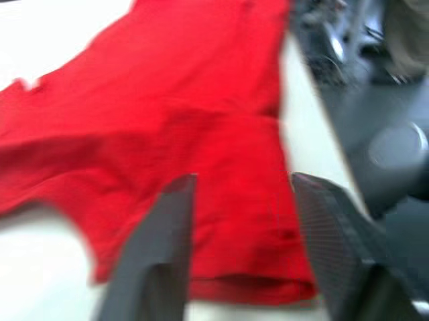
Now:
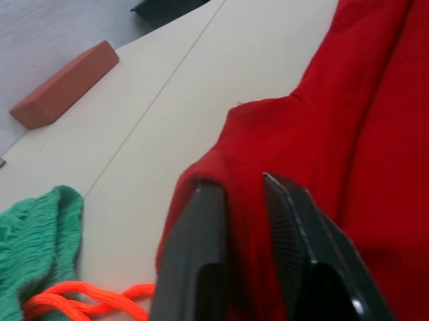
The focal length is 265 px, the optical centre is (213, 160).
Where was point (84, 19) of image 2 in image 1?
out of view
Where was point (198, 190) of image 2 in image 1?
on the gripper
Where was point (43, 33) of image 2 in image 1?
out of view
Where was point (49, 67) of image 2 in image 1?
out of view
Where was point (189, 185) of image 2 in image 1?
on the gripper
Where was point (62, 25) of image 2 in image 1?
out of view
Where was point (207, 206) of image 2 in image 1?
on the gripper
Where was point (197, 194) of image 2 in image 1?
on the gripper
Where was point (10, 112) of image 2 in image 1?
out of view
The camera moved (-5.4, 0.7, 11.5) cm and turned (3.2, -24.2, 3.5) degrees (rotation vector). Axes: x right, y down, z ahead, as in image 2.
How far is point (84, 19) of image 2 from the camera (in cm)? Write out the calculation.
Same point in image 1: out of view, so can't triangulate
Depth by eye ≈ 67.6 cm
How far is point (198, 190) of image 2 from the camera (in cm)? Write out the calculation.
Same point in image 1: it moves with the camera, so can't triangulate
Depth by eye ≈ 7.7 cm
